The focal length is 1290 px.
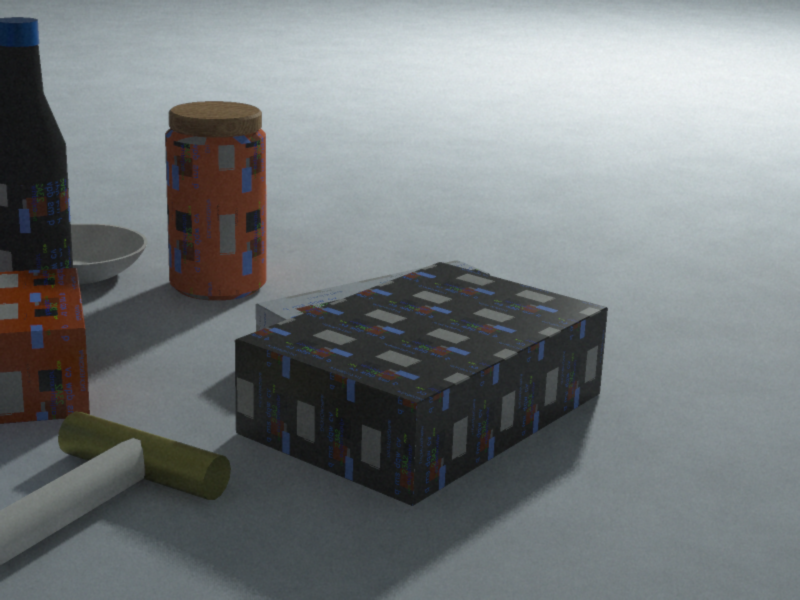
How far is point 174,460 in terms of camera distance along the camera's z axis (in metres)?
0.75

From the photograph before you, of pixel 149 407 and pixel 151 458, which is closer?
pixel 151 458

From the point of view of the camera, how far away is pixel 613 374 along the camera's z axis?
37.36 inches

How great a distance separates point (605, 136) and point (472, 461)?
992 millimetres

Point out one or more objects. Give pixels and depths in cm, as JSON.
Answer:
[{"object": "box", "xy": [418, 377], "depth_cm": 76.5}, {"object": "hammer", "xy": [107, 477], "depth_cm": 73.3}]

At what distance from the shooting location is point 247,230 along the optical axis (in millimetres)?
1054

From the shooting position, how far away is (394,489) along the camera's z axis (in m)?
0.76

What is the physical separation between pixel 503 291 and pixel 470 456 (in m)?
0.16

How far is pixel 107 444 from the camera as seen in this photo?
77.1 centimetres

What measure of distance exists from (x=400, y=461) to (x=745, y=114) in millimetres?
1286

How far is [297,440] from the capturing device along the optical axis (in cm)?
80.0

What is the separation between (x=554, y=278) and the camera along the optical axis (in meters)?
1.15

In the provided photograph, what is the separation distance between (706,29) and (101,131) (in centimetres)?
152.7

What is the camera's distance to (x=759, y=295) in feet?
3.69

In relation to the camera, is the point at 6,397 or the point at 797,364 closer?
the point at 6,397

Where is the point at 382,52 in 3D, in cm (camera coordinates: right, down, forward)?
(-3.1, -43.9, 229.4)

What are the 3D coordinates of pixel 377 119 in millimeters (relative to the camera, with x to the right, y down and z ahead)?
(-31, -246, 1760)
